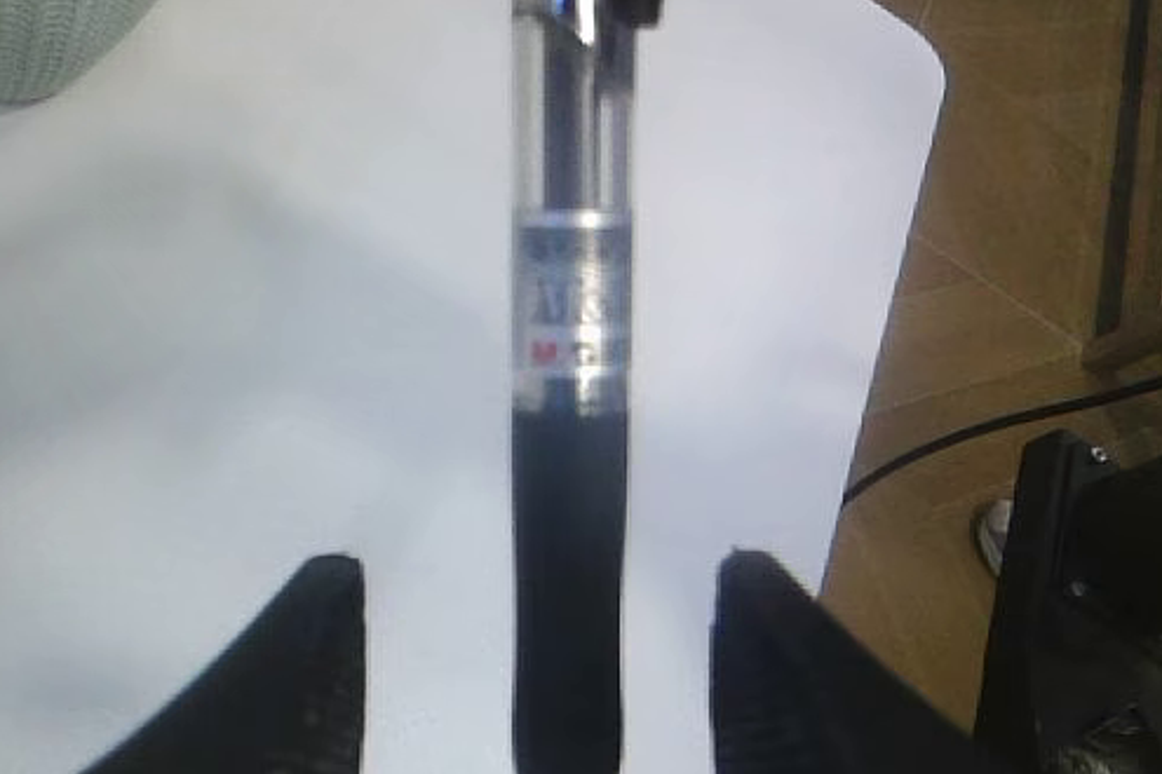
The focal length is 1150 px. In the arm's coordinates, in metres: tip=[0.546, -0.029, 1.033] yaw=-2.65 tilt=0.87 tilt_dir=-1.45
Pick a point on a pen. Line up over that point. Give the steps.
Pen: at (569, 512)
Going straight down, the gripper lands at: (541, 637)
Offset right in the picture ≈ -0.008 m (as if seen from straight overhead; perspective puts the point's pixel right of the landing spot)
Offset up in the picture ≈ 0.006 m
Picture right, in the arm's axes = (cos(yaw), sin(yaw)) = (cos(-2.65), sin(-2.65)) = (-0.882, -0.472)
Picture up, in the arm's axes = (-sin(yaw), cos(yaw)) = (0.472, -0.882)
Move = offset right × picture right + offset up × picture up = -0.008 × (-0.882, -0.472) + 0.006 × (0.472, -0.882) = (0.010, -0.002) m
New position = tip + move = (0.546, -0.029) + (0.010, -0.002) = (0.556, -0.031) m
Length of the move = √(0.010² + (-0.002)²) = 0.010 m
Lined up before the move (within 0.02 m)? 0.010 < 0.02, so yes
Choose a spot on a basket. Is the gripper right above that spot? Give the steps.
Basket: at (26, 10)
Going straight down, the gripper lands at: (541, 637)
Offset right in the picture ≈ -0.078 m
Offset up in the picture ≈ 0.215 m
Picture right, in the arm's axes = (cos(yaw), sin(yaw)) = (cos(-2.65), sin(-2.65)) = (-0.882, -0.472)
Picture up, in the arm's axes = (-sin(yaw), cos(yaw)) = (0.472, -0.882)
Move = offset right × picture right + offset up × picture up = -0.078 × (-0.882, -0.472) + 0.215 × (0.472, -0.882) = (0.170, -0.153) m
New position = tip + move = (0.546, -0.029) + (0.170, -0.153) = (0.716, -0.182) m
Length of the move = √(0.170² + (-0.153)²) = 0.229 m
Lined up (within 0.02 m)? 0.229 ≥ 0.02, so no
